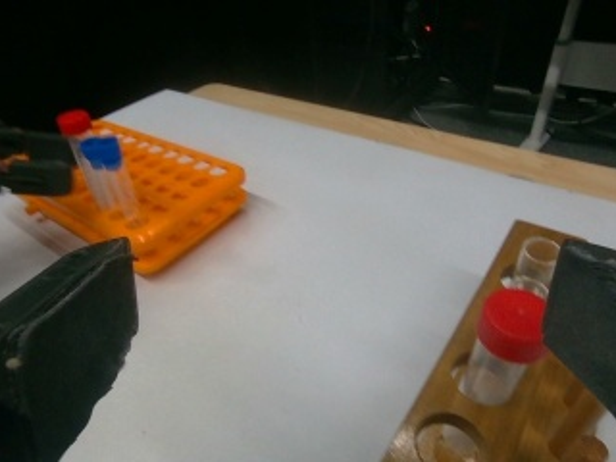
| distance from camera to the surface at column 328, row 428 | 9.2 inches |
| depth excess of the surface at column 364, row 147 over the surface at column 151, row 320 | 7.0 inches |
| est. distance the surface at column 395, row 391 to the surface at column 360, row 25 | 58.3 inches |
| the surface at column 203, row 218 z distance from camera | 14.2 inches |
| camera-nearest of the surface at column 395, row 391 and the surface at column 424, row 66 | the surface at column 395, row 391 |
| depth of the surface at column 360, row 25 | 58.1 inches |
